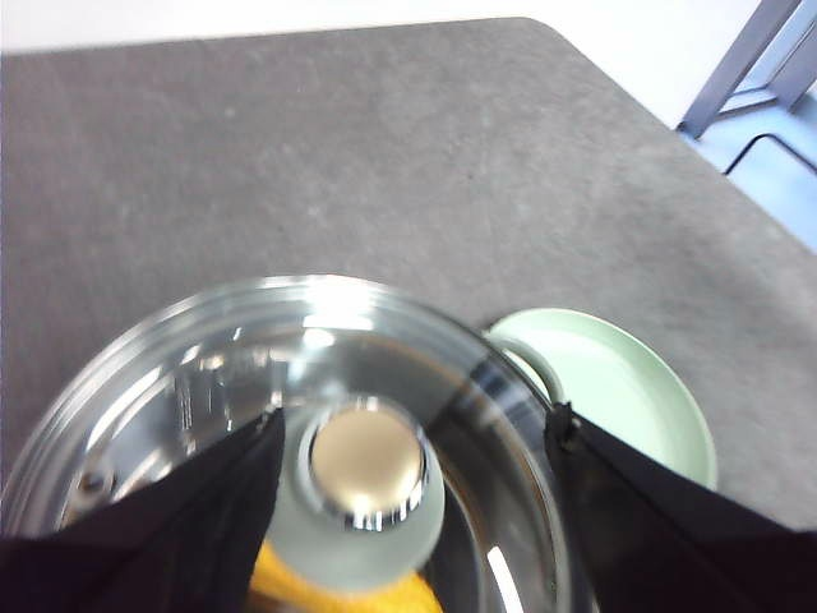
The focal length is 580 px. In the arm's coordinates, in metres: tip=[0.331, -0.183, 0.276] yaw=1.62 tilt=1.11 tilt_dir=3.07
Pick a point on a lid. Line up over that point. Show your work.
Lid: pixel (319, 422)
Spot straight below the gripper: (353, 565)
Error right in the image: about -0.019 m
Error up in the image: about 0.040 m
Image right, in the arm's axes = (cos(yaw), sin(yaw)) = (cos(1.62), sin(1.62)) = (-0.049, 0.999)
Image up, in the arm's axes = (-sin(yaw), cos(yaw)) = (-0.999, -0.049)
Move = error right * image right + error up * image up = -0.019 * (-0.049, 0.999) + 0.040 * (-0.999, -0.049) = (-0.039, -0.021) m
Target = tip + move = (0.331, -0.183) + (-0.039, -0.021) = (0.292, -0.204) m
Length of the move = sqrt((-0.039)^2 + (-0.021)^2) = 0.044 m
Lined up before moving (within 0.02 m)? 0.044 >= 0.02, so no
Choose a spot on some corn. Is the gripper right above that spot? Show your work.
Corn: pixel (300, 590)
Spot straight below the gripper: (353, 565)
Error right in the image: about -0.017 m
Error up in the image: about -0.007 m
Image right, in the arm's axes = (cos(yaw), sin(yaw)) = (cos(1.62), sin(1.62)) = (-0.049, 0.999)
Image up, in the arm's axes = (-sin(yaw), cos(yaw)) = (-0.999, -0.049)
Move = error right * image right + error up * image up = -0.017 * (-0.049, 0.999) + (-0.007) * (-0.999, -0.049) = (0.008, -0.017) m
Target = tip + move = (0.331, -0.183) + (0.008, -0.017) = (0.339, -0.200) m
Length of the move = sqrt(0.008^2 + (-0.017)^2) = 0.019 m
Lined up (within 0.02 m)? 0.019 < 0.02, so yes
